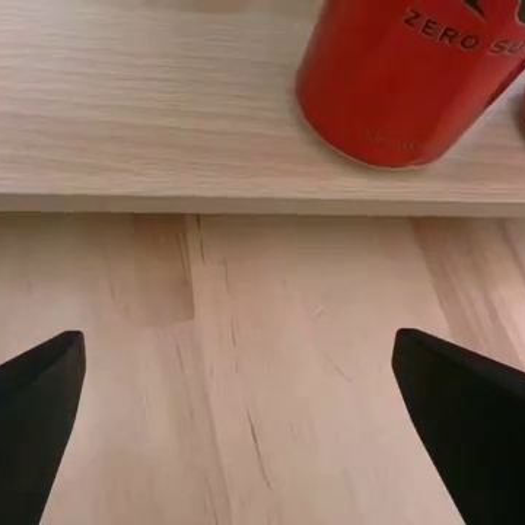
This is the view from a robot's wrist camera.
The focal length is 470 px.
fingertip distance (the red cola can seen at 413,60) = 9.4 centimetres
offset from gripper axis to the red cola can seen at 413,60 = right 4.9 centimetres, up 6.3 centimetres
